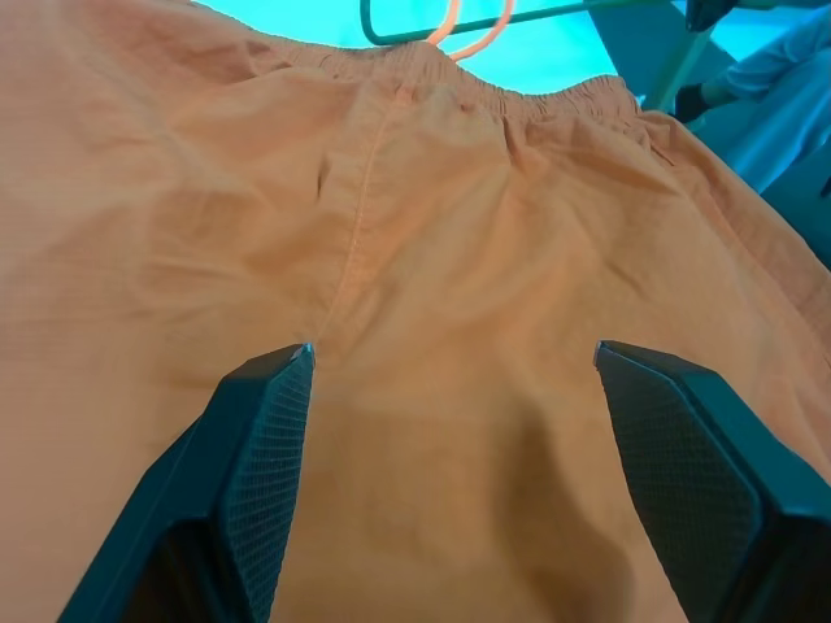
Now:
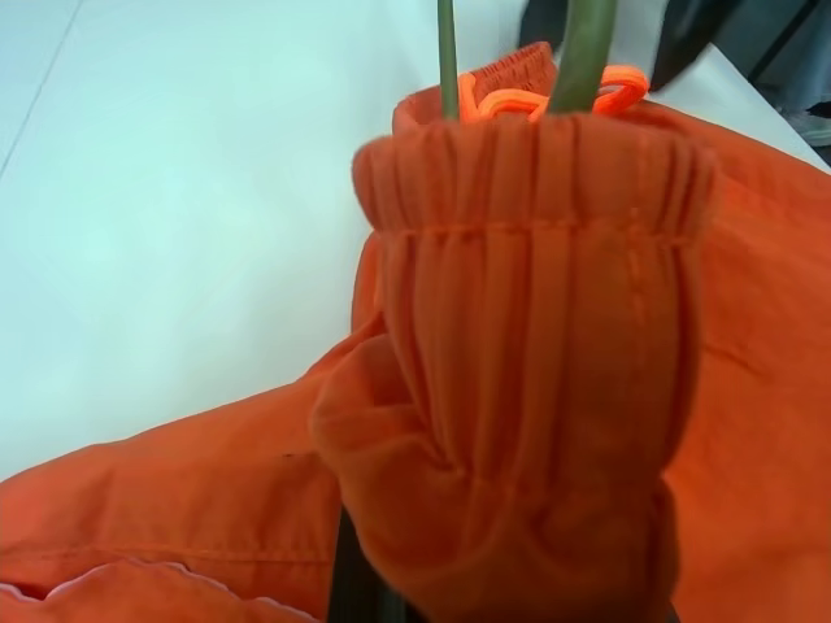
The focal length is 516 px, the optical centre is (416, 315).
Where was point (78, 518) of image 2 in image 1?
out of view
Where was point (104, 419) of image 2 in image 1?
out of view
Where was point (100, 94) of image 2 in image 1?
out of view
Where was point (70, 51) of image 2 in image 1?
out of view
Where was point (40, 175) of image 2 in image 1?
out of view
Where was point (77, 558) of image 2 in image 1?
out of view
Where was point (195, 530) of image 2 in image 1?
out of view
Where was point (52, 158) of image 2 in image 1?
out of view
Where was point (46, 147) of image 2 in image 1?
out of view
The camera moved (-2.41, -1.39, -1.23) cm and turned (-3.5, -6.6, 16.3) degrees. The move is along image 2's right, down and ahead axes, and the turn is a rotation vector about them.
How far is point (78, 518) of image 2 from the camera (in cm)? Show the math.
In image 1: out of view, so can't triangulate
Estimated depth ≈ 12.1 cm
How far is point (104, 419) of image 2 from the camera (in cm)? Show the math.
In image 1: out of view, so can't triangulate
Estimated depth ≈ 17.5 cm
